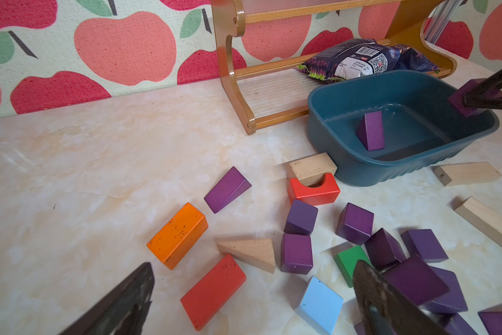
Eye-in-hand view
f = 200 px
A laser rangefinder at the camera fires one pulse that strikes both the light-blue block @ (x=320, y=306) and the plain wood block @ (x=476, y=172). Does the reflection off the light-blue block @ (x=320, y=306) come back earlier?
yes
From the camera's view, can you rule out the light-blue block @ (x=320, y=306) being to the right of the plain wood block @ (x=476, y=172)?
yes
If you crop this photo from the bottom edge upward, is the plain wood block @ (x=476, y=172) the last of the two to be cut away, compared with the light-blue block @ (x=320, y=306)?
yes
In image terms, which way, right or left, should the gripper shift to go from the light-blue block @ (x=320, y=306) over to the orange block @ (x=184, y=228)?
left
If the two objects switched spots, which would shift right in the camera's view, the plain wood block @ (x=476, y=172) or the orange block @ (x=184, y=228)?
the orange block
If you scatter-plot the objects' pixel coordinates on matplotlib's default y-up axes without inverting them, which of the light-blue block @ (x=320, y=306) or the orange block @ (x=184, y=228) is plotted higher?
the light-blue block
